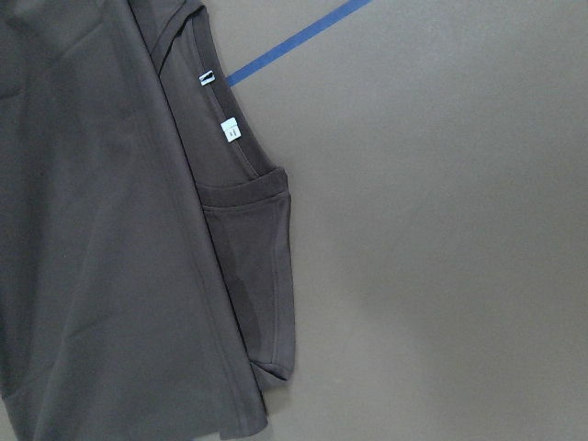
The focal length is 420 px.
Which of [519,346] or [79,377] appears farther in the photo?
[79,377]

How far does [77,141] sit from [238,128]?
179 millimetres

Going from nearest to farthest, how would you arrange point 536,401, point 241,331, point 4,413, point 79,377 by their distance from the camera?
point 536,401
point 241,331
point 79,377
point 4,413

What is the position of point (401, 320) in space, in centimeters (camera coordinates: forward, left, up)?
(29.4, -7.4, -7.0)

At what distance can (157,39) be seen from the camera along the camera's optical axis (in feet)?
1.27

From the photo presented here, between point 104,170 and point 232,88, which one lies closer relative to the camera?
point 232,88

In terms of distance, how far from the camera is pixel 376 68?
0.31 meters

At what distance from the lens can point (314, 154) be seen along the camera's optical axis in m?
0.33

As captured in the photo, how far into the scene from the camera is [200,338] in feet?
1.14

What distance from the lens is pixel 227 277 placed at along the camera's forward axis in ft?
1.13

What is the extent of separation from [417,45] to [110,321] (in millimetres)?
342

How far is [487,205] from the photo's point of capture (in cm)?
28.0

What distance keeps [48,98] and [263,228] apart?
11.10 inches

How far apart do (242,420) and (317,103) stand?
0.25 m

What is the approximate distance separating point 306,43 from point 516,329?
25.5 cm

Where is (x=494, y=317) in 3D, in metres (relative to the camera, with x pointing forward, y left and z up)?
(0.274, -0.129, -0.063)

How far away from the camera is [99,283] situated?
390mm

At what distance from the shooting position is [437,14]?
0.30 meters

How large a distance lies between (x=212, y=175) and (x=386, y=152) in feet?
0.47

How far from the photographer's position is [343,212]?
0.32 metres

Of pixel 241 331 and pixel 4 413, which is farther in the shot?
pixel 4 413

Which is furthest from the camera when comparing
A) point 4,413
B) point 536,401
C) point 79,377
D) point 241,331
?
point 4,413

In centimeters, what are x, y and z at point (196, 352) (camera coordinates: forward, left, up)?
(34.8, 8.1, -10.9)
